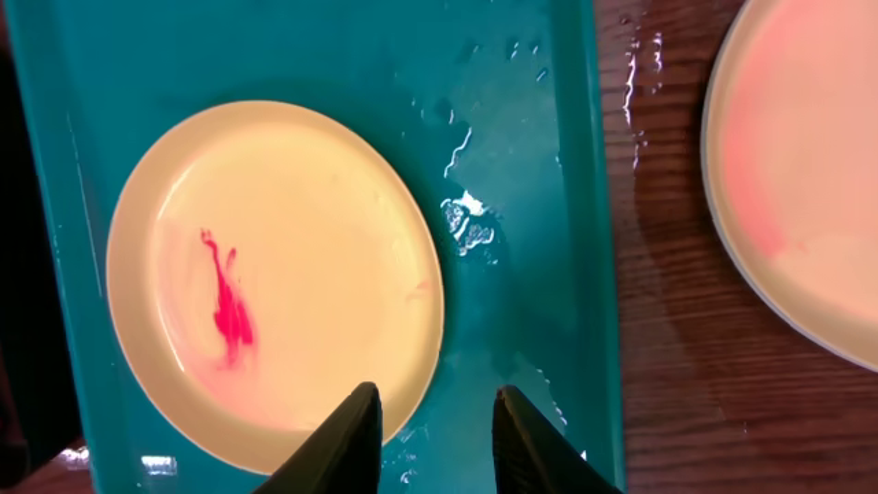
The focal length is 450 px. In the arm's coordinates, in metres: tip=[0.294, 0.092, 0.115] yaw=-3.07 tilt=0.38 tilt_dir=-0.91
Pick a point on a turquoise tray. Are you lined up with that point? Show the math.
Turquoise tray: pixel (456, 77)
Spot straight below the gripper: (490, 292)
Error right in the image ≈ -0.017 m
Error up in the image ≈ 0.098 m
Image right, in the arm's axes = (cos(yaw), sin(yaw)) = (cos(-3.07), sin(-3.07)) = (-0.997, -0.072)
Image up, in the arm's axes = (-sin(yaw), cos(yaw)) = (0.072, -0.997)
Move = error right * image right + error up * image up = -0.017 * (-0.997, -0.072) + 0.098 * (0.072, -0.997) = (0.024, -0.096) m
New position = tip + move = (0.294, 0.092) + (0.024, -0.096) = (0.318, -0.004) m
Length of the move = sqrt(0.024^2 + (-0.096)^2) = 0.099 m
Lined up (within 0.02 m)? 0.099 >= 0.02, so no
